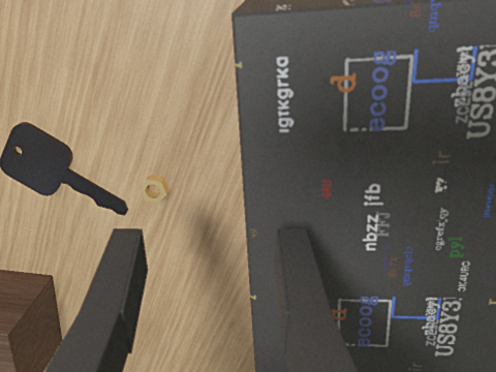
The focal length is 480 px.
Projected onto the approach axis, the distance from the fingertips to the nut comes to 0.057 m.
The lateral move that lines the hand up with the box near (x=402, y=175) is 0.050 m right.
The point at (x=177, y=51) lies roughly 0.076 m from the fingertips.
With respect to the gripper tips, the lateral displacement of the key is 0.067 m left.
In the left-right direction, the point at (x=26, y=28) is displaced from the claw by 0.069 m left.
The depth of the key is 0.194 m.
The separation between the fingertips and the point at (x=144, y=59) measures 0.078 m.
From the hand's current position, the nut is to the left.
